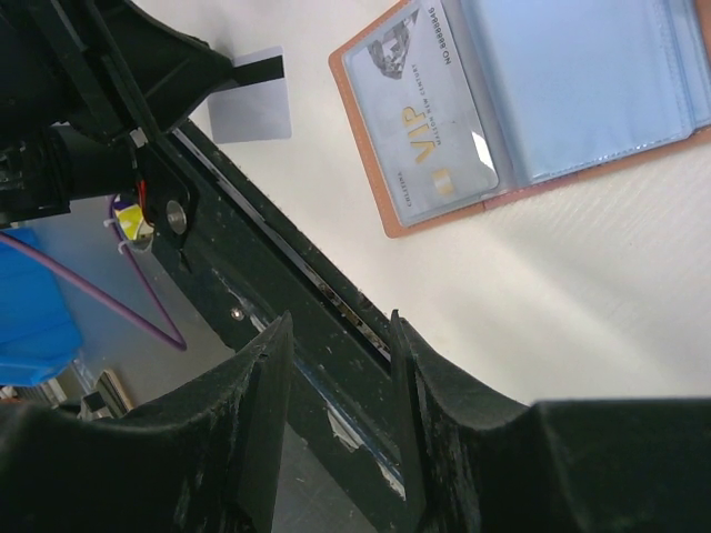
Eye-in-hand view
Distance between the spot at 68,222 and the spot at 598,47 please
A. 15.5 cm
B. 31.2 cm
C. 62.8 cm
C
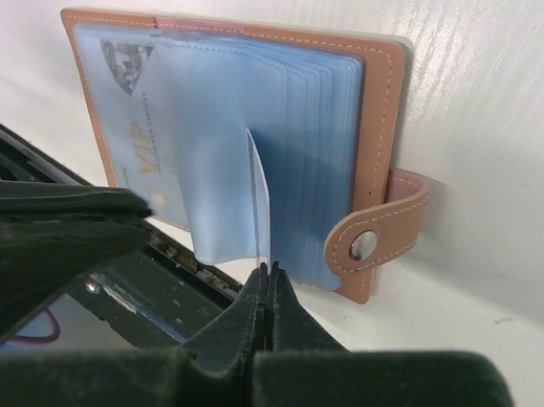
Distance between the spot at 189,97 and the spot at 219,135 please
1.8 cm.
